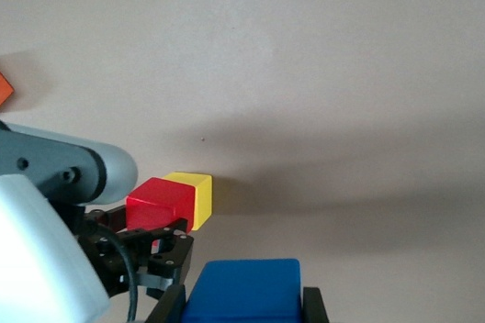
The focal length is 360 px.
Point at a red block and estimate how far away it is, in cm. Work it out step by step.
Position in the image: (158, 203)
Endpoints: (126, 202), (194, 206)
Span in pixels = √((194 - 126)² + (206 - 202)²) = 68 px
Actual span ≈ 6.4 cm
Distance from the camera = focal length · actual span / span in pixels = 360 · 6.4 / 68 = 33.9 cm
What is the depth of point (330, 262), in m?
0.41
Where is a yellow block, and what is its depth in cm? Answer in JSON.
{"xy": [198, 181], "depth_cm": 38.6}
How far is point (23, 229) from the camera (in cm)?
13.4
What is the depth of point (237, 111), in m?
0.39
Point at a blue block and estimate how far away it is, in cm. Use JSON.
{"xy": [242, 318], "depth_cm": 13.6}
